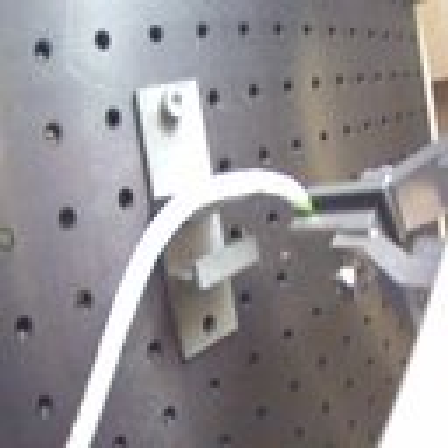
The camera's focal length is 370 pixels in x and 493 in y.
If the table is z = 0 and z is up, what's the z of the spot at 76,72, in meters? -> 0.000
